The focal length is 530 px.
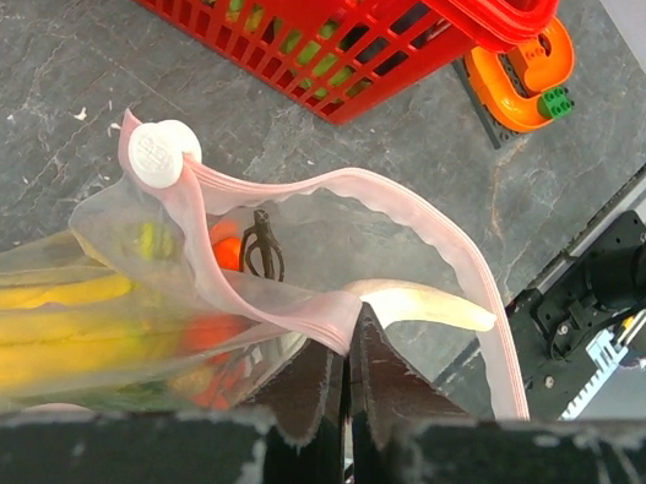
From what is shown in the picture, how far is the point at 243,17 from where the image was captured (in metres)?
0.379

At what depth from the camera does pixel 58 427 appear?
34 mm

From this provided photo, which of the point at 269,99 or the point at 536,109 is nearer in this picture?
the point at 269,99

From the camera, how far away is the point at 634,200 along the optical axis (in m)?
0.603

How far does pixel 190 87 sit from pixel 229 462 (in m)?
0.448

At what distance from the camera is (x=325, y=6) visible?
0.326 metres

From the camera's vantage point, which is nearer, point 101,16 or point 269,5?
point 269,5

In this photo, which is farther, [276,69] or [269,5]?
[276,69]

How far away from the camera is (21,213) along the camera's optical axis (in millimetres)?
387

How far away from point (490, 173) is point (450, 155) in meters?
0.051

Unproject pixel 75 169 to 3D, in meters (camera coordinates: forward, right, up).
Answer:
(0.404, -0.183, 0.054)

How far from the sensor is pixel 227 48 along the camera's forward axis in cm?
42.9

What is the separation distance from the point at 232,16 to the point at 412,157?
0.686 ft

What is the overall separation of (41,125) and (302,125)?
8.00 inches

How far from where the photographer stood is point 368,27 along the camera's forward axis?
33.6 centimetres

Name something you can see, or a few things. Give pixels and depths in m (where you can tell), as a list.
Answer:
- zip-top bag (109, 226)
- red basket (258, 23): 0.388 m

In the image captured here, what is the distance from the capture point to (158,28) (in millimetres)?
444

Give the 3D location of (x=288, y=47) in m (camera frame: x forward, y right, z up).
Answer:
(0.397, -0.025, 0.145)
